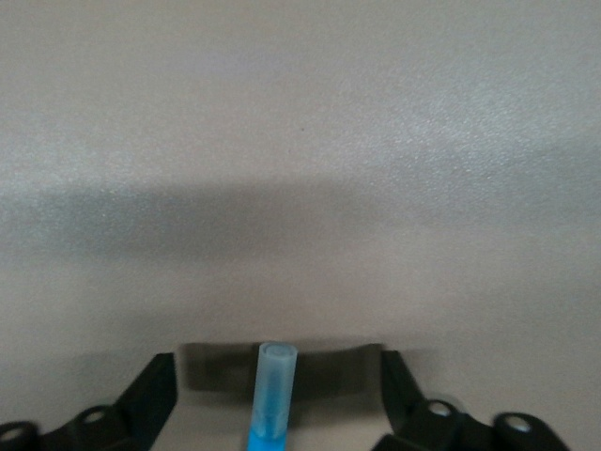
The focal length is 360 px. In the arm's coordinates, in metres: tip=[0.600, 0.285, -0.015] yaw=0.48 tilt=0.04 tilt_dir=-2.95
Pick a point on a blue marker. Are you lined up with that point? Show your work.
Blue marker: at (269, 395)
Going straight down, the gripper lands at: (278, 359)
Gap right in the picture ≈ -0.001 m
Gap up in the picture ≈ -0.003 m
Picture right, in the arm's axes = (cos(yaw), sin(yaw)) = (cos(0.48), sin(0.48)) = (0.887, 0.462)
Picture up, in the arm's axes = (-sin(yaw), cos(yaw)) = (-0.462, 0.887)
Move = gap right × picture right + gap up × picture up = -0.001 × (0.887, 0.462) + (-0.003) × (-0.462, 0.887) = (0.000, -0.003) m
Goal = tip + move = (0.600, 0.285) + (0.000, -0.003) = (0.600, 0.282) m
Length of the move = √(0.000² + (-0.003)²) = 0.003 m
Lined up (within 0.02 m)? 0.003 < 0.02, so yes
